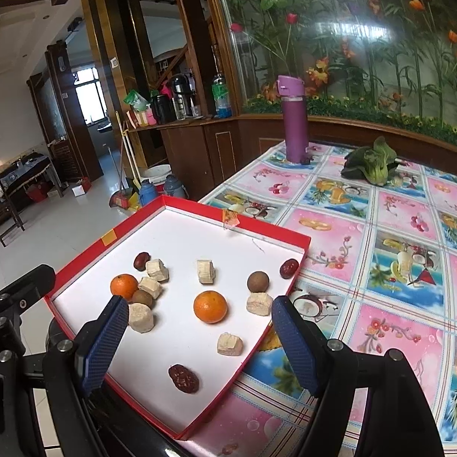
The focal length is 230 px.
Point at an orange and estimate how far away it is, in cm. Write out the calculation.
Location: (210, 303)
Endpoints: (193, 307), (227, 307)
Size in pixels = 227 - 193 = 34 px
True size ≈ 3.2 cm
Depth = focal length * true size / size in pixels = 230 * 3.2 / 34 = 21.6 cm
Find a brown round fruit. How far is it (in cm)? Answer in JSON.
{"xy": [258, 283], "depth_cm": 23.4}
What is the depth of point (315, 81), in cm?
95.7
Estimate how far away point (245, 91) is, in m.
1.295
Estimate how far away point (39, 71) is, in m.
2.767
